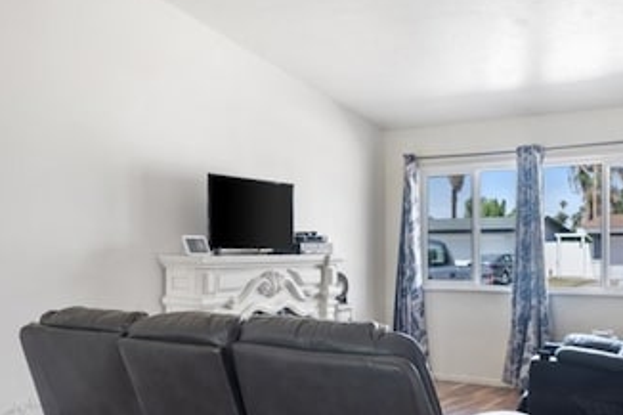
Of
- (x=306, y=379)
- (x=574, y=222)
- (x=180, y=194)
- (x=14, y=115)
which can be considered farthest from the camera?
(x=574, y=222)

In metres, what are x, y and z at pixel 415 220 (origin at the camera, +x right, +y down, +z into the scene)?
(1.04, 0.14, 6.68)

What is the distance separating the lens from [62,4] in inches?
169

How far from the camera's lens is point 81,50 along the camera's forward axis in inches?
173

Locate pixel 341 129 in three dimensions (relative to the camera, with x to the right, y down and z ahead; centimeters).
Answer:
(29, -73, 644)

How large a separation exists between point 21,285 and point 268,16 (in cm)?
239

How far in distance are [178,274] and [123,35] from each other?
160 centimetres

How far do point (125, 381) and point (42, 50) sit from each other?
223cm

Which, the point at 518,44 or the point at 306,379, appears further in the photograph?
the point at 518,44

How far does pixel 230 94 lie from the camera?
535cm

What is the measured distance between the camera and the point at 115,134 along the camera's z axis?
14.9 ft

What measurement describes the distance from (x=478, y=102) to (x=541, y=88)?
24.7 inches

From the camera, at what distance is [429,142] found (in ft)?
22.0

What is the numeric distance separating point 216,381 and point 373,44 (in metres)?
3.30

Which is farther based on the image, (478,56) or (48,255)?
(478,56)

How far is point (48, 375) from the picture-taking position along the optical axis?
10.4 ft

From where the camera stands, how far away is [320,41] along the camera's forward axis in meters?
5.16

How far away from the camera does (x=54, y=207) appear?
418 centimetres

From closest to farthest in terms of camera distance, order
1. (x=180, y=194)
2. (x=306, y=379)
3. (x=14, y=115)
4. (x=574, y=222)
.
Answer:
1. (x=306, y=379)
2. (x=14, y=115)
3. (x=180, y=194)
4. (x=574, y=222)

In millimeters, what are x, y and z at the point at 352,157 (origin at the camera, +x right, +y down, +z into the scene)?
(407, -471, 6566)

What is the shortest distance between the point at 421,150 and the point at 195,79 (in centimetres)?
258

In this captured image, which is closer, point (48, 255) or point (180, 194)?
point (48, 255)

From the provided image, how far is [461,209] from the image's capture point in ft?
21.6
